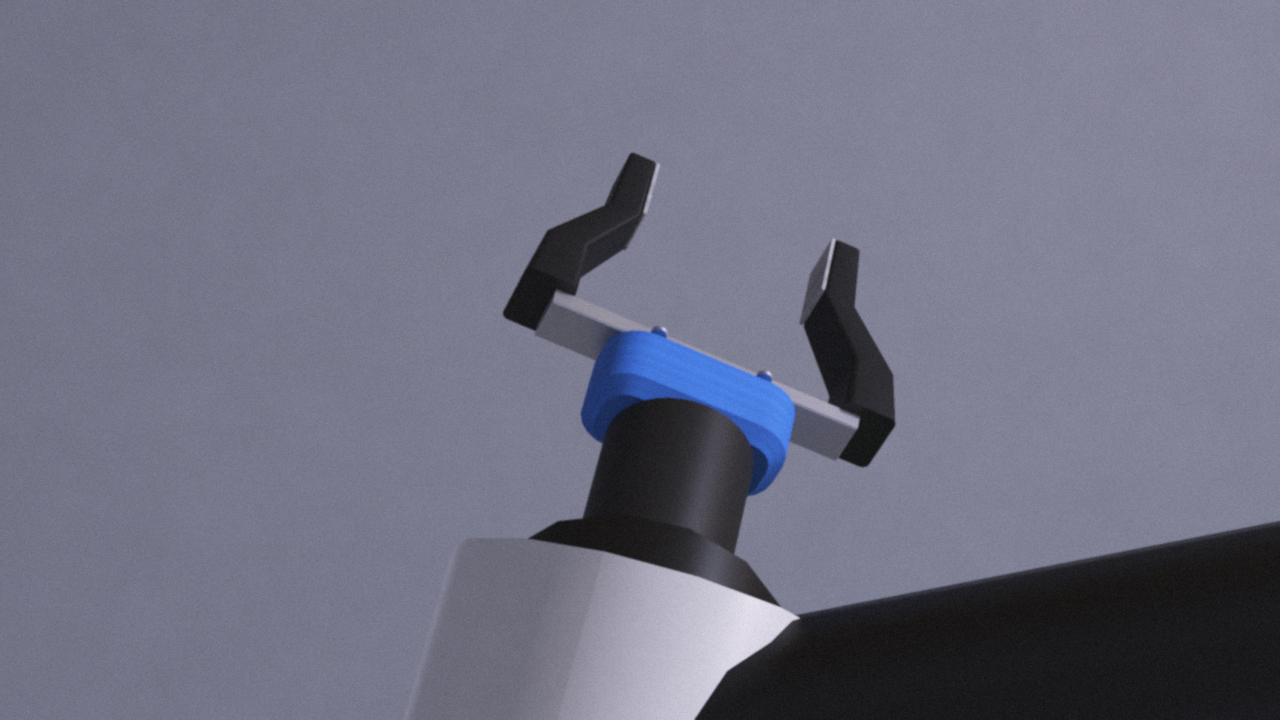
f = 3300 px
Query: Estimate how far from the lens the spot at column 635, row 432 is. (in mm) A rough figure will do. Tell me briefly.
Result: Depth: 938 mm.
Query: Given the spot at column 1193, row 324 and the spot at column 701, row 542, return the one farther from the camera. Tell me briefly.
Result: The spot at column 1193, row 324.
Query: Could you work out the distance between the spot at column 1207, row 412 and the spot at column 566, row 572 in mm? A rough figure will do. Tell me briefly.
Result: That's roughly 1438 mm.
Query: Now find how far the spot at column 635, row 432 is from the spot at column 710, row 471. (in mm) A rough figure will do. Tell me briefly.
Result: Roughly 25 mm.
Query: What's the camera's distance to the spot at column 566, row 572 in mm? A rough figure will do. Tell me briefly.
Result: Roughly 828 mm from the viewpoint.
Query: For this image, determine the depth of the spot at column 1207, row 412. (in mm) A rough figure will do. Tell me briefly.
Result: Somewhere near 2210 mm.
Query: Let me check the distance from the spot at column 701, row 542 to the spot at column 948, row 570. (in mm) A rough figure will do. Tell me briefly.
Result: approx 1316 mm
